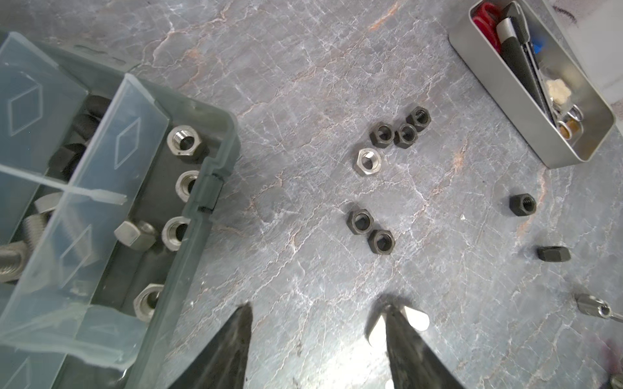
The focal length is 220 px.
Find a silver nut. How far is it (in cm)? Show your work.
Position in the image: (366, 166)
Endpoints: (363, 176), (373, 148)
Span in the image = √((373 - 363)² + (176 - 148)²) = 30 px
True span ≈ 2.7 cm
Depth = focal length × true span / span in the image = 220 × 2.7 / 30 = 19.8 cm
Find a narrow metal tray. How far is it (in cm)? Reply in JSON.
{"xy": [559, 154], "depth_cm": 24.1}
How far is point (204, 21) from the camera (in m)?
0.210
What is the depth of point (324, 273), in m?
0.194
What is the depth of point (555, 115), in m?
0.260
